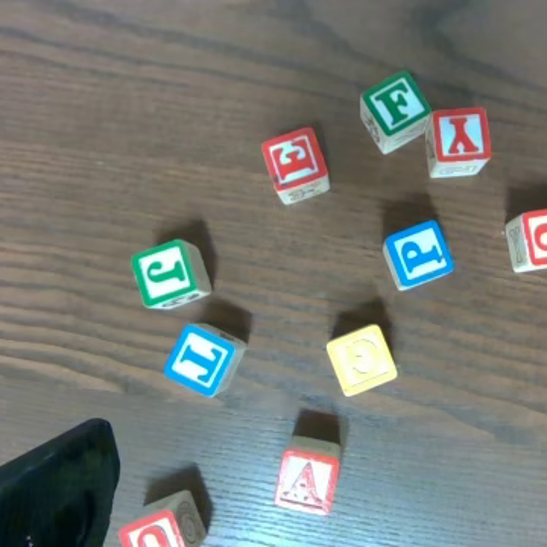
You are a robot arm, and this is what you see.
the red-lettered cube at (290,151) observed depth (inches) ... 10.7
depth reading for the green-lettered cube at (169,265) (inches) ... 10.5
width of the yellow cube at (357,350) (inches) ... 1.2
dist the yellow cube at (357,350) to the red-lettered cube at (290,151) (inches) ... 4.5
